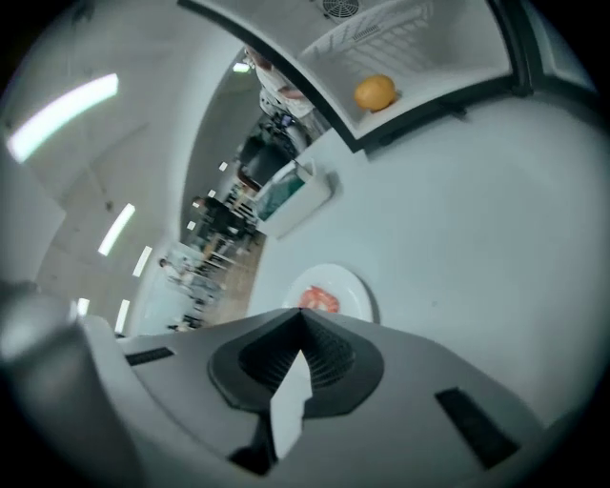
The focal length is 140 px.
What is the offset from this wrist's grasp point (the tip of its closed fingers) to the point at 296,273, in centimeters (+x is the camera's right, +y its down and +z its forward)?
(-0.7, 1.1, 17.2)

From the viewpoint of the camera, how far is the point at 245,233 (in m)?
2.917

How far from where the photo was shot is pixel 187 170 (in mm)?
2601

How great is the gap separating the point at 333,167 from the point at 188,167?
3794 millimetres

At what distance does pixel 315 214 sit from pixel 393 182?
174 millimetres

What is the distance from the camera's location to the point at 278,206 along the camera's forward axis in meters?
0.337

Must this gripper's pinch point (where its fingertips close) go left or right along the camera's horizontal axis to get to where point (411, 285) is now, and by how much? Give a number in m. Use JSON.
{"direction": "right", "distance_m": 0.118}

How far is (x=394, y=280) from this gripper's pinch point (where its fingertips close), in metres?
0.113

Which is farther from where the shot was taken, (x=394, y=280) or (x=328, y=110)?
(x=328, y=110)

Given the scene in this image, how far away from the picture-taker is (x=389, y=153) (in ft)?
0.753

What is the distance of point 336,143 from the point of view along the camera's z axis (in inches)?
17.00

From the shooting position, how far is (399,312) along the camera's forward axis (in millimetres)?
122

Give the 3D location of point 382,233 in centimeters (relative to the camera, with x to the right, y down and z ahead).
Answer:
(10.5, -0.9, 17.8)

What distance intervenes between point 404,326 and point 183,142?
3754 millimetres

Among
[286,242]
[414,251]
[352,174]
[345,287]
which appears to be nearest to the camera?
[414,251]

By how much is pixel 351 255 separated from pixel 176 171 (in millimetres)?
4203

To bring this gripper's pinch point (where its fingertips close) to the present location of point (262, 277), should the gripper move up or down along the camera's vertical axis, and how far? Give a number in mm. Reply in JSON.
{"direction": "down", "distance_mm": 48}

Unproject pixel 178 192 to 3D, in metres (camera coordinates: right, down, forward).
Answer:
(-3.368, -1.303, 3.037)

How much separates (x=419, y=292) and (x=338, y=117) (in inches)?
11.15

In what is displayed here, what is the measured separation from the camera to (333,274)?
191 millimetres

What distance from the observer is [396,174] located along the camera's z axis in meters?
0.198

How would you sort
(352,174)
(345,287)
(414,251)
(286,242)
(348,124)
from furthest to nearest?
(286,242) > (352,174) > (348,124) > (345,287) > (414,251)

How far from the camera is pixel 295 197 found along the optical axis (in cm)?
30.2

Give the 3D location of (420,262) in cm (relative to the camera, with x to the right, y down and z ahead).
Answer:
(12.4, 2.4, 12.8)

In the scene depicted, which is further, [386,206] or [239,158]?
[239,158]

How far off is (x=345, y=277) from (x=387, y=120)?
0.897ft
